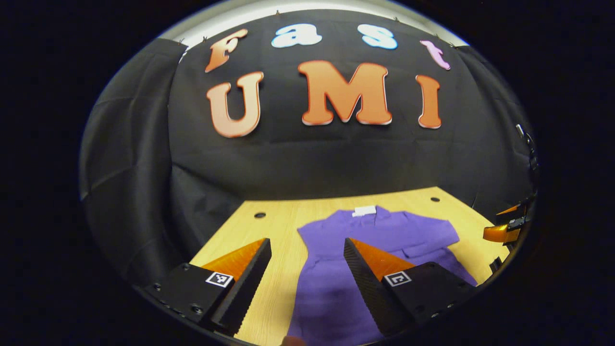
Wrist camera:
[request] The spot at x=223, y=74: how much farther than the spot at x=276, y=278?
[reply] Approx. 229 mm.
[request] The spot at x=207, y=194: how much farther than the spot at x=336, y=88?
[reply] Approx. 289 mm.
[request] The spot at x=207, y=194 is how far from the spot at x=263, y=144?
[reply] Approx. 535 mm.
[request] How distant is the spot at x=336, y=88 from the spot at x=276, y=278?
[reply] Approx. 752 mm.
